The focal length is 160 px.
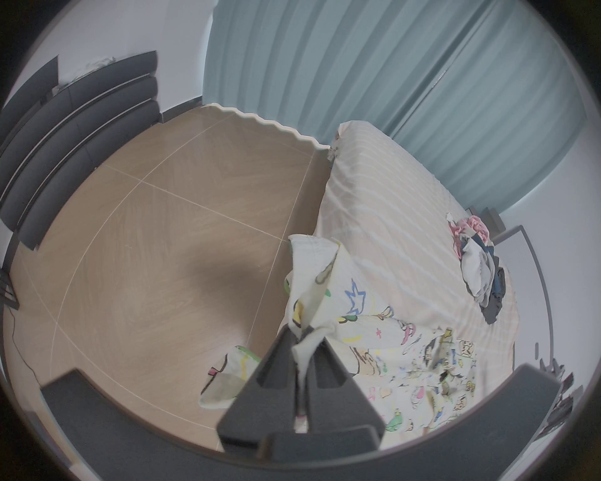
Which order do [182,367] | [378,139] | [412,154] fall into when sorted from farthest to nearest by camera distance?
1. [412,154]
2. [378,139]
3. [182,367]

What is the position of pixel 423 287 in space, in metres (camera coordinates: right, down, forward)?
(0.290, 0.110, 0.318)

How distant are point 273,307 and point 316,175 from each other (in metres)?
0.886

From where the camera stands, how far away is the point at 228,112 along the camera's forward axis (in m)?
1.134

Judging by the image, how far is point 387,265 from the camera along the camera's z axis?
303 millimetres

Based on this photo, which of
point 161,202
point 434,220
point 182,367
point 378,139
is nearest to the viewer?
point 182,367

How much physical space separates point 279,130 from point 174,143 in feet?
2.742

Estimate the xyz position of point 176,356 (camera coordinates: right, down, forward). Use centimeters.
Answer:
(-40.8, 38.1, 38.1)

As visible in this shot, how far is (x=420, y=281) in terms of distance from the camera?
0.321m

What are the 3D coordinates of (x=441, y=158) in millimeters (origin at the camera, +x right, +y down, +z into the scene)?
(1222, -715, 1035)

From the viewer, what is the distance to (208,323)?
47.7 cm

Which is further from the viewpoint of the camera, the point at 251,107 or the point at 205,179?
the point at 251,107

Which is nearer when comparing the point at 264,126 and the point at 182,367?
the point at 182,367

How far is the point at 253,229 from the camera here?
0.711 m

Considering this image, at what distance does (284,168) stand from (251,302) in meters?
0.814

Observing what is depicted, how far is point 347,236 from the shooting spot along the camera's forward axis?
0.341 metres

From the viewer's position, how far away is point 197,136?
0.871 meters

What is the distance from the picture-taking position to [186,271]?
523 mm

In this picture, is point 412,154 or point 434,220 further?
point 412,154

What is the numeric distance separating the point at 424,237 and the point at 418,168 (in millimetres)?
679

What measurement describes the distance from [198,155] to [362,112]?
1.199 m

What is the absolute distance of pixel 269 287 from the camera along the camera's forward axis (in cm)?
61.9

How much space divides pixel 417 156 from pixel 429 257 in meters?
1.248
